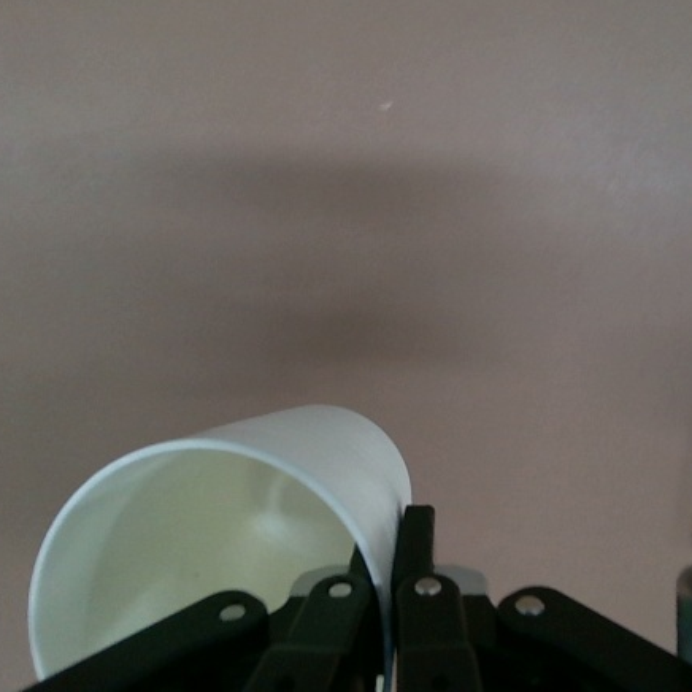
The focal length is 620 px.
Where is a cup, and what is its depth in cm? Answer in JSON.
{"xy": [246, 505], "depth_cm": 20.4}
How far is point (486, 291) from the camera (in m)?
0.384
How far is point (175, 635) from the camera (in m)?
0.102
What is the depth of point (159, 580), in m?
0.164
